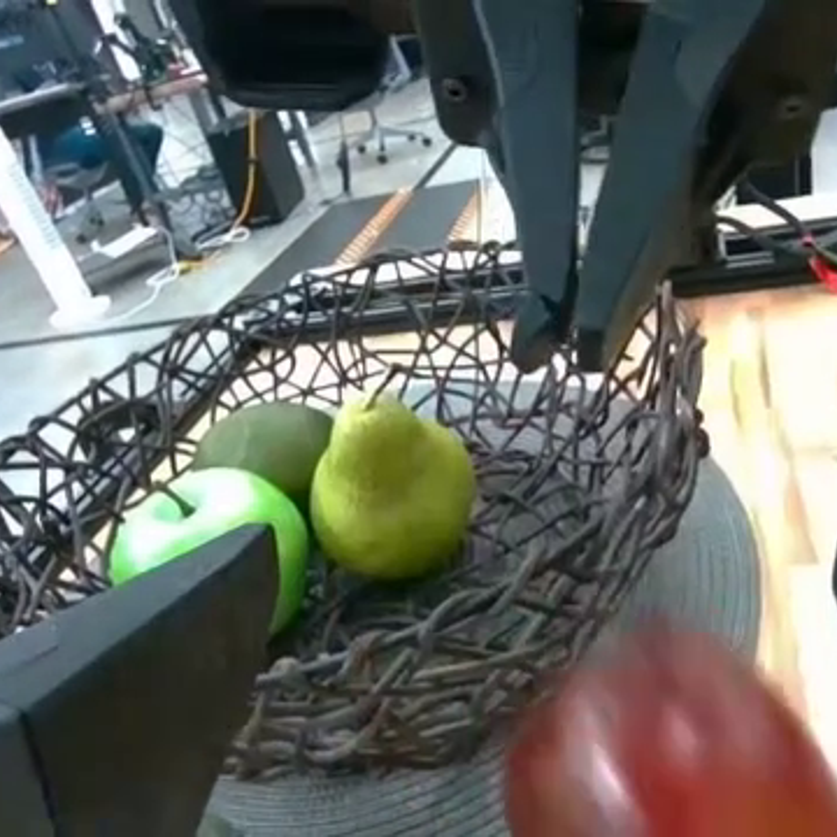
In the camera image, if the gripper moves a little to the left, is it moving away from or toward the green apple?
A) toward
B) away from
A) toward
To increase the gap between the green apple and the pear by moving only the green apple, do I sweep it left or right in the image?
A) right
B) left
B) left
After mirroring the image top-to-bottom, on which side of the gripper, right or left, would the pear sit?
A) left
B) right
A) left
